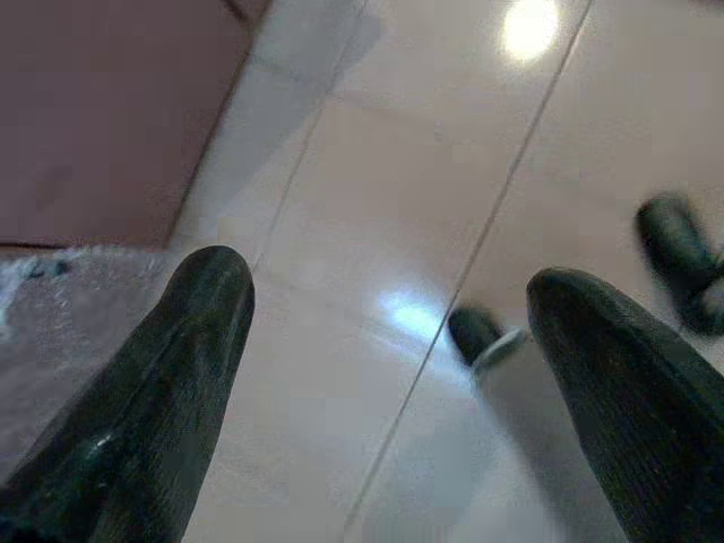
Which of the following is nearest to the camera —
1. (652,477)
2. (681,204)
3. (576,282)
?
(652,477)

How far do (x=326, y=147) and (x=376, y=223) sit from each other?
0.14 meters

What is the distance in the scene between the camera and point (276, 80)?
686 mm

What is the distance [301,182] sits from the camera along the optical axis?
27.28 inches

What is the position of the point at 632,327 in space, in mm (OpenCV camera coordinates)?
(43, 9, 73)

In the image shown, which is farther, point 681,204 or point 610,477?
point 681,204

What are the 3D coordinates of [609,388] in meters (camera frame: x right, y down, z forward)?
(0.040, 0.019, 0.075)

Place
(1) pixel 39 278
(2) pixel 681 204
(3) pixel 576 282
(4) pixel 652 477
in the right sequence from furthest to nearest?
(2) pixel 681 204
(1) pixel 39 278
(3) pixel 576 282
(4) pixel 652 477

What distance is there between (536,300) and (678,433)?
0.04 metres

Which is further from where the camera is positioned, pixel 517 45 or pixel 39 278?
pixel 517 45

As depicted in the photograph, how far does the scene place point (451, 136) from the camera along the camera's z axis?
64.7 centimetres

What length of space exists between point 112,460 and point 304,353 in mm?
659

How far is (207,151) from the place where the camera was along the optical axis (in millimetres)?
670

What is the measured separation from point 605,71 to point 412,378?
1.635ft

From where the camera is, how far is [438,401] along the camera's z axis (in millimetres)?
677

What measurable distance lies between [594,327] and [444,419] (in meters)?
0.64

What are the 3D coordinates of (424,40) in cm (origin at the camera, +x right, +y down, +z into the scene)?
(8.3, -32.5, 64.9)

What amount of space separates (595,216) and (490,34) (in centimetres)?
29.1

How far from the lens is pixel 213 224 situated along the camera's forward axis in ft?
2.36

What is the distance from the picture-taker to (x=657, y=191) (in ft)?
2.01

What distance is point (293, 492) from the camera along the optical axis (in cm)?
71.6

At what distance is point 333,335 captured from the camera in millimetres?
695

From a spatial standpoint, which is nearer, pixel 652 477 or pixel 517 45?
pixel 652 477
